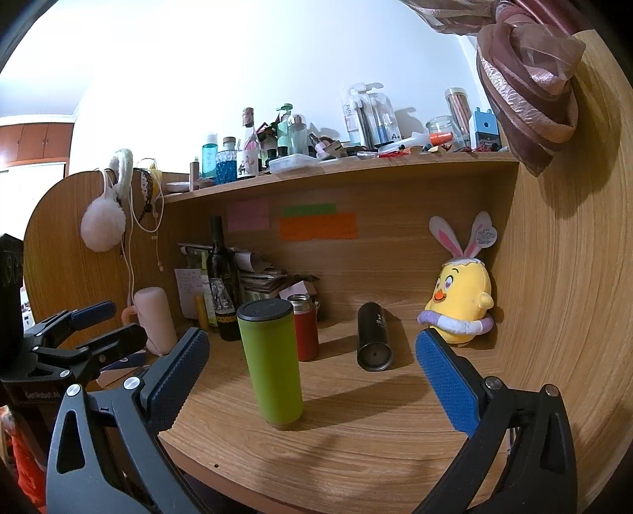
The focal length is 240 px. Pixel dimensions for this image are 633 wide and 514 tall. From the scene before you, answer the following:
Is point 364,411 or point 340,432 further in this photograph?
point 364,411

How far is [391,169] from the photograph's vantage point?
1.191ft

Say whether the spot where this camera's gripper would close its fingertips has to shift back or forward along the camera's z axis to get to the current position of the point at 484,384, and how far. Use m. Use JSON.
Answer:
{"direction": "back", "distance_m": 0.067}

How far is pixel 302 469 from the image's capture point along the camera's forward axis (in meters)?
0.211

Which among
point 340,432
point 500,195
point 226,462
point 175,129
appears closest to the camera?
point 226,462

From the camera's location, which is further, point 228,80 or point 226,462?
point 228,80

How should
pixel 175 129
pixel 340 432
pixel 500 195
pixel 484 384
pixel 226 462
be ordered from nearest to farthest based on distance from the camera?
pixel 484 384, pixel 226 462, pixel 340 432, pixel 500 195, pixel 175 129

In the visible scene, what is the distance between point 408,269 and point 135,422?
0.597 meters

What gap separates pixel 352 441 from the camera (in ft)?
0.825

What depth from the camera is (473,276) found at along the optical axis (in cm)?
39.0

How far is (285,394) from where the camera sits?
0.268 meters

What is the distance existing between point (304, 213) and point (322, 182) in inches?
6.86

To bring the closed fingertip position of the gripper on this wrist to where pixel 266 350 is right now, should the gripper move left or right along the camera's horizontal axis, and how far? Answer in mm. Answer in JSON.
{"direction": "left", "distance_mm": 50}

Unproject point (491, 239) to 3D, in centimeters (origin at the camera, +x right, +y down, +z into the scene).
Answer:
(36.3, -4.6, 39.2)

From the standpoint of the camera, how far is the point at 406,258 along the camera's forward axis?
0.564 m

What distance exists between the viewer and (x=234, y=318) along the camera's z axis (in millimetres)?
549

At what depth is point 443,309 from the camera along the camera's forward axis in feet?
1.358

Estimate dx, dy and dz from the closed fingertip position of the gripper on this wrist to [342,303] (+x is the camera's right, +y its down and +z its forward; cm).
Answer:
(8.1, 7.4, 51.8)

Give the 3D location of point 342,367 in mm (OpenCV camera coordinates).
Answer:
(57, 199, 427)

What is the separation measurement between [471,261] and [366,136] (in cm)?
35.3

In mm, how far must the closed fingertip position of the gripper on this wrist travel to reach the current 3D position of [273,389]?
184

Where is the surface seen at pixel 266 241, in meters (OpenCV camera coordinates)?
(-0.128, -0.059, 0.686)

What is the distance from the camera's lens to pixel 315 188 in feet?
1.892

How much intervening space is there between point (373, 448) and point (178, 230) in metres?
0.680

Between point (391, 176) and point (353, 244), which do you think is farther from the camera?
point (353, 244)

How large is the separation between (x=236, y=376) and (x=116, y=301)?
33.3 centimetres

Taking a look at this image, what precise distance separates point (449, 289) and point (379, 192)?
27.7 centimetres
